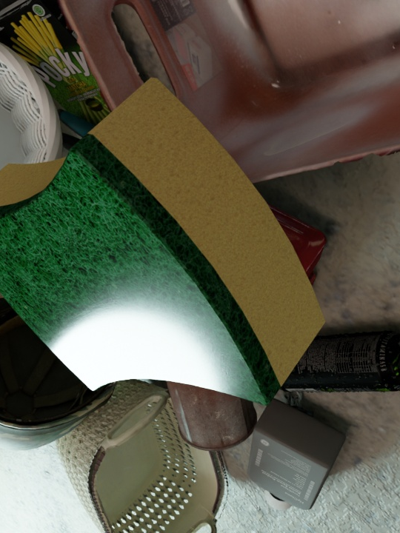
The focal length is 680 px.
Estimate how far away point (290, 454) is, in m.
0.733
